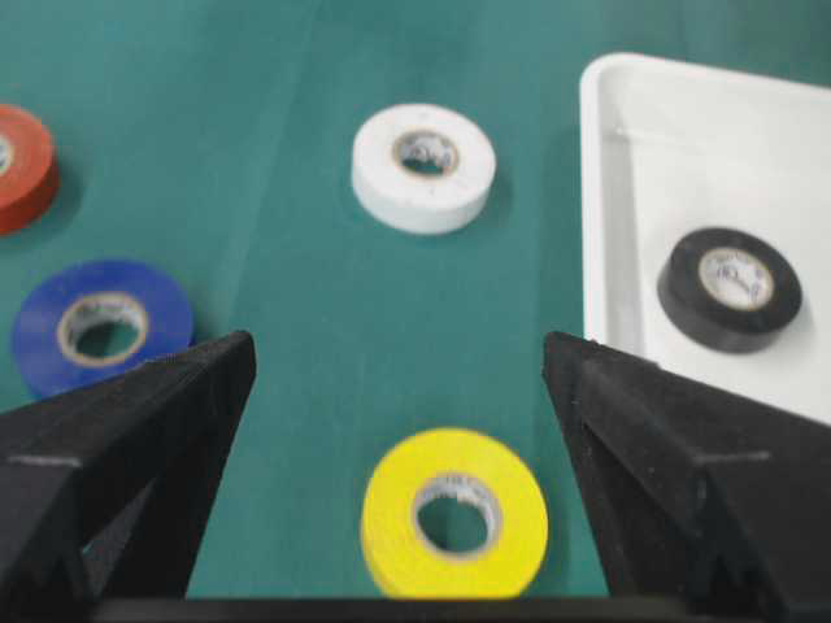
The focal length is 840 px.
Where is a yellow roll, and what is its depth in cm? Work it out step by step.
Location: (456, 514)
Endpoints: (362, 513), (545, 513)
Size in pixels = 545 - 362 = 183 px
Real size ≈ 7.2 cm
Depth = focal length * real size / size in pixels = 840 * 7.2 / 183 = 33.0 cm
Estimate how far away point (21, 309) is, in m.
0.355
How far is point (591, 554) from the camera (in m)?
0.342
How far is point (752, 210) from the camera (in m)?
0.465
